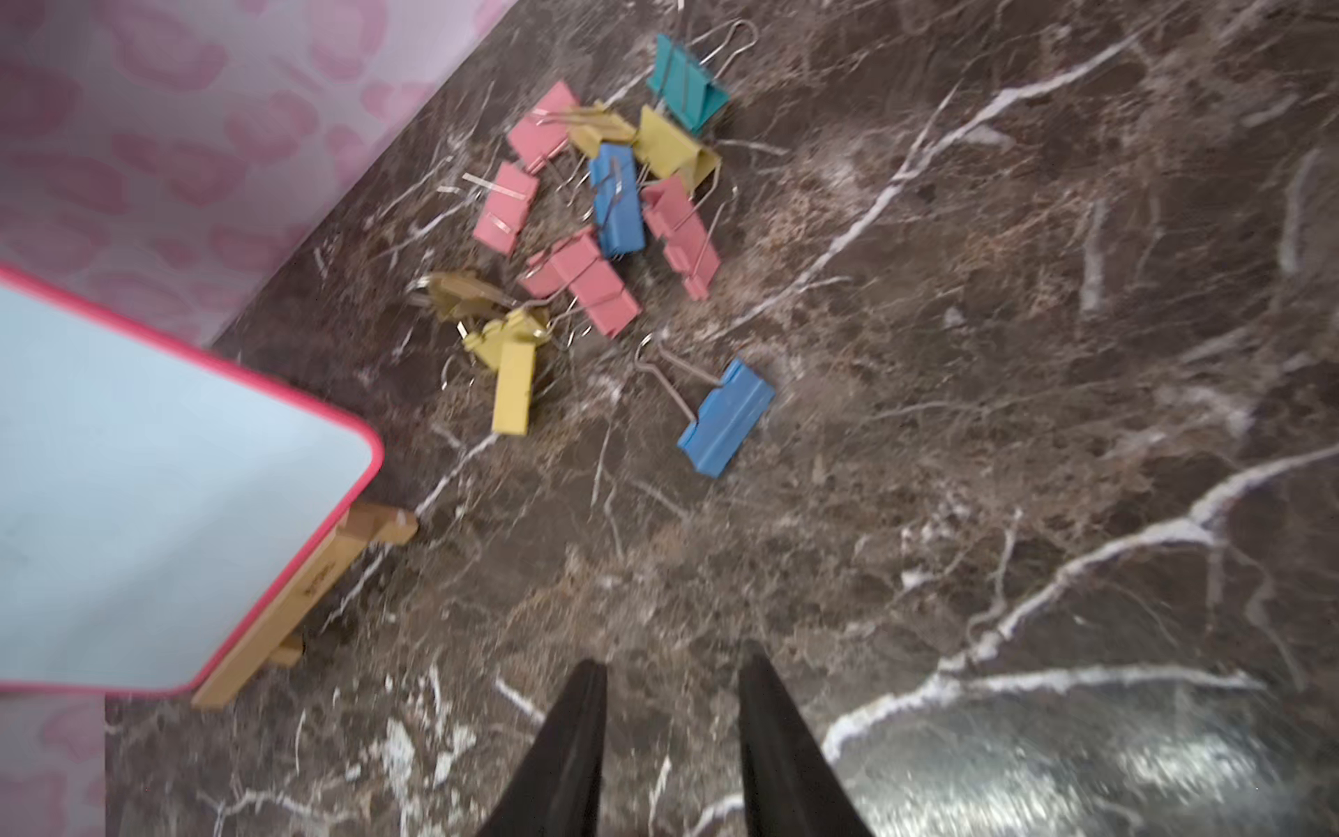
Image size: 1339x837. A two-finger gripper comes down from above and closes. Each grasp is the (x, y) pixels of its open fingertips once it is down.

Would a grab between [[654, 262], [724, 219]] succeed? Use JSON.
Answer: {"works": true}

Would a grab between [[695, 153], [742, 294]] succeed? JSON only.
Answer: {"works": false, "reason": "slips"}

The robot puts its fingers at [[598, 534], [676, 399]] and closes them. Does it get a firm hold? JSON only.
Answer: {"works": false, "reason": "misses"}

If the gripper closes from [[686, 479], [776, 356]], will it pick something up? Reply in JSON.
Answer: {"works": true}

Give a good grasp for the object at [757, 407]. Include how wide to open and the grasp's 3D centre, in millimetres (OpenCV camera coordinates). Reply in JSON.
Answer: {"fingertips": [[697, 493], [747, 342]], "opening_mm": 76, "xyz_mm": [29, -1, 240]}

